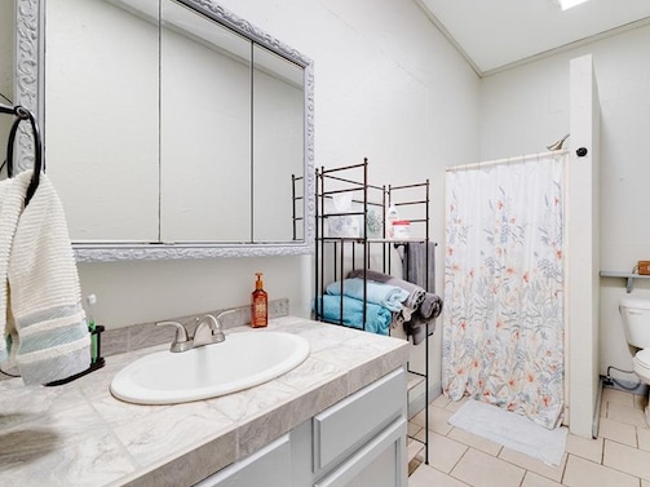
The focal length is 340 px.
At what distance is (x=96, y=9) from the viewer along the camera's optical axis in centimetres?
96

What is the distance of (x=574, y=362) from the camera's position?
191cm

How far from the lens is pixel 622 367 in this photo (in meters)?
2.38

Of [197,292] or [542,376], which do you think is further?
[542,376]

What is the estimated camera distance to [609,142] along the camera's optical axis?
96.1 inches

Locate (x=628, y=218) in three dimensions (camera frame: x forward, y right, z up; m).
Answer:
(2.35, 2.30, 0.19)

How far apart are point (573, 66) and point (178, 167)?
2.28 m

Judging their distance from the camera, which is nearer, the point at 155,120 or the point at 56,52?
the point at 56,52

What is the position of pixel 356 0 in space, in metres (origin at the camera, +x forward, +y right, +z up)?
(1.75, 0.17, 1.27)

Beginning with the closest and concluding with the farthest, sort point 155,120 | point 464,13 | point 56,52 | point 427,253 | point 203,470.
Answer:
point 203,470, point 56,52, point 155,120, point 427,253, point 464,13

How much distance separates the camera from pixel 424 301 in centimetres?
149

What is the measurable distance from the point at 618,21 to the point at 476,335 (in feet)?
8.22

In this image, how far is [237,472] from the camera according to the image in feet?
2.11

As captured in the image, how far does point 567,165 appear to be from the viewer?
1938 millimetres

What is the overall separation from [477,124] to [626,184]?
4.16 feet

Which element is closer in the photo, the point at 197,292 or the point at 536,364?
the point at 197,292

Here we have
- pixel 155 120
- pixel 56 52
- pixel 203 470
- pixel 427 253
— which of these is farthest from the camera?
pixel 427 253

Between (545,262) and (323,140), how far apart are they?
5.16 ft

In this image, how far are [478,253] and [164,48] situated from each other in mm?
2077

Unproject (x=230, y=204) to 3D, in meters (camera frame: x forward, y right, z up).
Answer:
(1.23, -0.33, 0.14)

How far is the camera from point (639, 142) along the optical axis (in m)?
2.31

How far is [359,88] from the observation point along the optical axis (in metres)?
1.78

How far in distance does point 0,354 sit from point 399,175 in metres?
1.92
